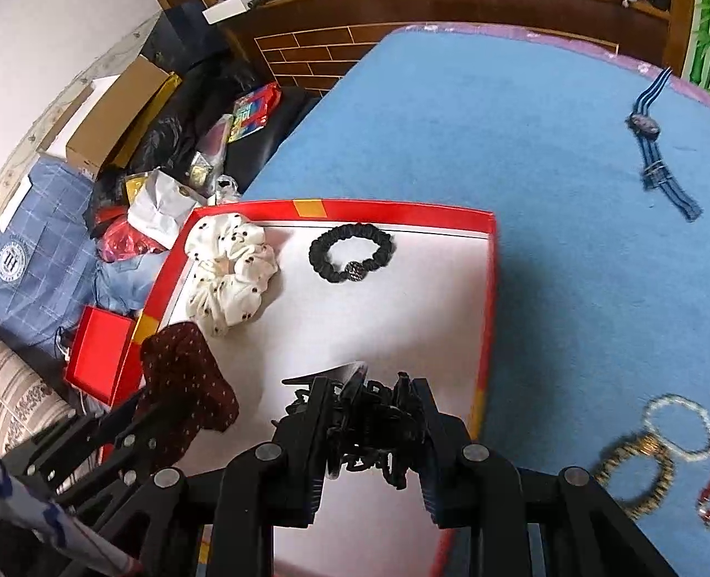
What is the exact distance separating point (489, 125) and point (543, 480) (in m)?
0.318

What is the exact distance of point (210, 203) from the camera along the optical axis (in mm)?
808

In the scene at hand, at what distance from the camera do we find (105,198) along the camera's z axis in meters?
0.754

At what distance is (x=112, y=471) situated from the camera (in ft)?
0.341

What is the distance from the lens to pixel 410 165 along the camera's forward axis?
0.288 meters

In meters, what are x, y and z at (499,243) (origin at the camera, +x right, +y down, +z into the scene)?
(0.104, -0.033, 0.228)

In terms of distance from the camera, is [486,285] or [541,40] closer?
[486,285]

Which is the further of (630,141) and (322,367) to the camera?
(630,141)

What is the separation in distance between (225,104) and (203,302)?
2.967 feet

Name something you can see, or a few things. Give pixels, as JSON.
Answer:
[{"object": "blue striped watch", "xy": [654, 151]}]

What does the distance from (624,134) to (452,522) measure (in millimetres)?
382

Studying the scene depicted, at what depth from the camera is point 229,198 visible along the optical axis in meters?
0.821

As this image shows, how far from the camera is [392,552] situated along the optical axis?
15.0 centimetres

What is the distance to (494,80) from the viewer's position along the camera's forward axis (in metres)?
0.324

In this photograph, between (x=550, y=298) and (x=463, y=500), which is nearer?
(x=463, y=500)

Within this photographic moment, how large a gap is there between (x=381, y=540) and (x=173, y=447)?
130 millimetres

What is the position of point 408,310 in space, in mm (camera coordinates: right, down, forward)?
(34, 14, 215)

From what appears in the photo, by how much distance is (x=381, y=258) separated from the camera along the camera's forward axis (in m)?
0.232
